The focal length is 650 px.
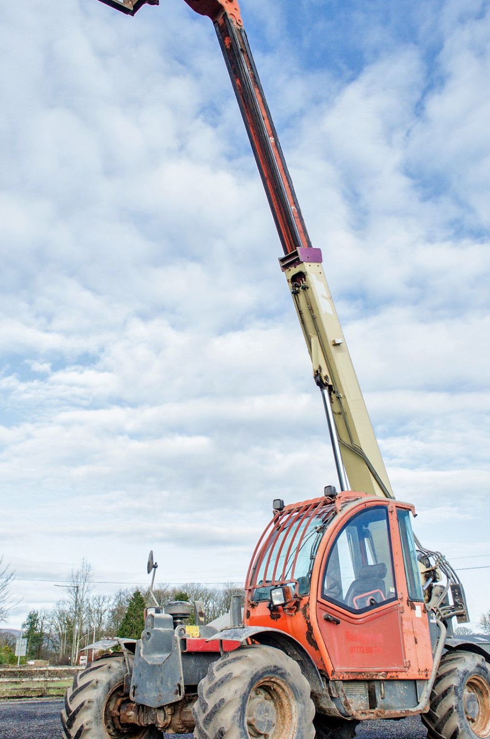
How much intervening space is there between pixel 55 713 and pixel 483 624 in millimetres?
73925

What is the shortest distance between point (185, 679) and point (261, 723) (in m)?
0.92

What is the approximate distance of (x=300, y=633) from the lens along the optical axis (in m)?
6.09

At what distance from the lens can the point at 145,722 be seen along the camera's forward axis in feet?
20.1

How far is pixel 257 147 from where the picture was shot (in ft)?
29.0

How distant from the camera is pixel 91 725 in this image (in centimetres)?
604

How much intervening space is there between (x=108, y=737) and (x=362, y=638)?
2.53 m

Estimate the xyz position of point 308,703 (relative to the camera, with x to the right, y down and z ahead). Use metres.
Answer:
(0.52, 2.74, 5.45)

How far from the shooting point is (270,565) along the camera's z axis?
6.88m

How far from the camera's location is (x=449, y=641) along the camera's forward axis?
743 cm

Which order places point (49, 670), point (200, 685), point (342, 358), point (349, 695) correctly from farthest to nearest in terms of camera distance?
point (49, 670)
point (342, 358)
point (349, 695)
point (200, 685)

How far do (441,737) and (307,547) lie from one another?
2.33 metres

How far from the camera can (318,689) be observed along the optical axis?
19.2 ft

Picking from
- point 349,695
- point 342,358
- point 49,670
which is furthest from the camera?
point 49,670

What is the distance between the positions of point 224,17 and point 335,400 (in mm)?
5596

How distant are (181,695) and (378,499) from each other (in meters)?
2.75

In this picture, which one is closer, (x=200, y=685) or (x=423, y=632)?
(x=200, y=685)

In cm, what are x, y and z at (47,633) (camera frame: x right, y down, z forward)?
(-2084, 2780, 6945)

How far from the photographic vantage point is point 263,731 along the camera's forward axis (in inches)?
206

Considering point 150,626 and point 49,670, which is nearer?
point 150,626

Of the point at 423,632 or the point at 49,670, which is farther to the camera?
the point at 49,670

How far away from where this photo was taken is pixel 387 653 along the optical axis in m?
6.39

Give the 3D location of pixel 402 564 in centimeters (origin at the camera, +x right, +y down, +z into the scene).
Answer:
(165, 204, 689)
